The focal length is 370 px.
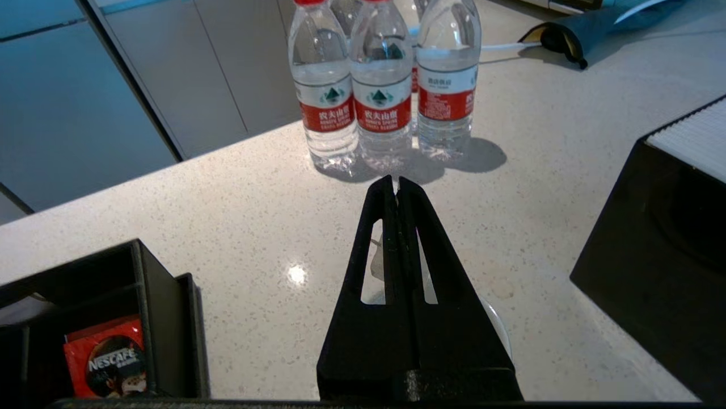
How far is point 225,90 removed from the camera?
5.080 ft

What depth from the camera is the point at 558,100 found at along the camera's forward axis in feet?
1.603

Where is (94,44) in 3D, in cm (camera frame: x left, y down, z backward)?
(88.8, -54.7, -121.2)

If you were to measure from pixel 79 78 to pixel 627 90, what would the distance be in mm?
1557

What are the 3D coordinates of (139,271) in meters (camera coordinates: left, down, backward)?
(0.169, 0.046, -0.277)

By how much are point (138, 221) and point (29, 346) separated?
0.199 metres

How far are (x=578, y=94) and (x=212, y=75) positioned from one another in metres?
1.395

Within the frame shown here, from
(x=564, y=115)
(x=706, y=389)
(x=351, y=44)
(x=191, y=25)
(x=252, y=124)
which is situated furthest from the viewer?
(x=252, y=124)

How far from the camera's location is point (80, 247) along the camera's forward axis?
16.41 inches

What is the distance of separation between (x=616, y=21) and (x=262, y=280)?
0.602 metres

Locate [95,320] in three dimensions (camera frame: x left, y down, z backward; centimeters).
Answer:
(20.5, 8.4, -28.1)

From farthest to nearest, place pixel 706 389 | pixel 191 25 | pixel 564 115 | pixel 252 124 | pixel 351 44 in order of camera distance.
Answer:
pixel 252 124 > pixel 191 25 > pixel 564 115 > pixel 351 44 > pixel 706 389

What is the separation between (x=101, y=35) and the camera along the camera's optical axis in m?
1.211

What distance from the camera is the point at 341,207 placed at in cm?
41.3

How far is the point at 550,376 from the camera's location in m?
0.274

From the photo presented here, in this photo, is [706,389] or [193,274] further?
[193,274]

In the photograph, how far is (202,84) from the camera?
1.495m

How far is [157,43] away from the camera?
1333 mm

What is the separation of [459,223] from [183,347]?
0.274 m

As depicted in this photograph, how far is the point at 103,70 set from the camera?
1272mm

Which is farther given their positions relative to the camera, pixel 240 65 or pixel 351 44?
pixel 240 65

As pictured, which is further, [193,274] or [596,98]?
[596,98]

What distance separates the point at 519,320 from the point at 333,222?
0.202m
